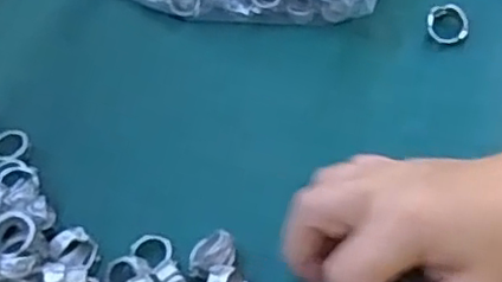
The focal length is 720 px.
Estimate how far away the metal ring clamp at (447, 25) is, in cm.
45.5
